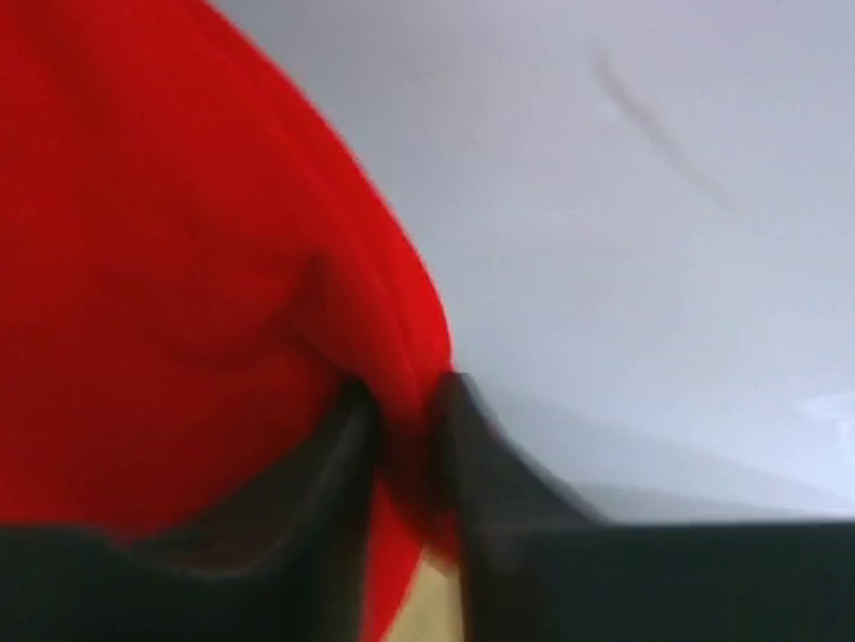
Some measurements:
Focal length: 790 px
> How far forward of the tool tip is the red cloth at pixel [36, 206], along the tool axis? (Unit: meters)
The red cloth at pixel [36, 206] is 0.017 meters ahead.
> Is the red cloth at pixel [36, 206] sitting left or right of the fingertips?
The answer is left.
